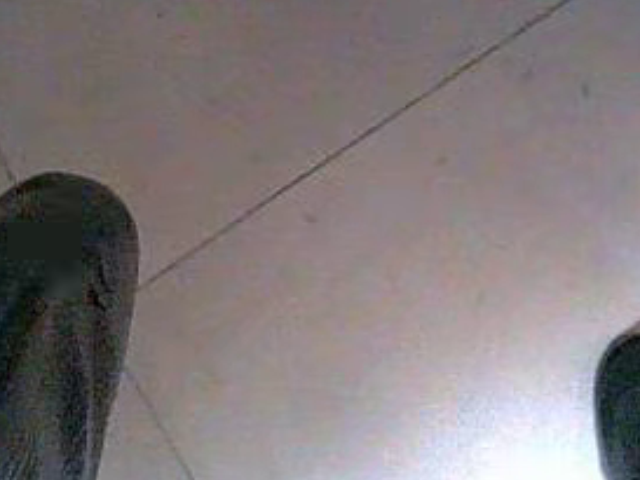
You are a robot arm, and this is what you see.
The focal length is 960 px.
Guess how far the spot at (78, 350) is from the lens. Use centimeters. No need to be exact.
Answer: 8 cm
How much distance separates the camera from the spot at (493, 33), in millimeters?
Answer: 641 mm
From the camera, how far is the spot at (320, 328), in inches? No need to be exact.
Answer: 27 in
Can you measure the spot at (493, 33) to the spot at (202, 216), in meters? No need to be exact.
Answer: 0.25 m
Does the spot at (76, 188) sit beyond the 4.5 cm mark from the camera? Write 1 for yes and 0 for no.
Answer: 1
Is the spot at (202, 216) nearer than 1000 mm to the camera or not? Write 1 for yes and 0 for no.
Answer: 1
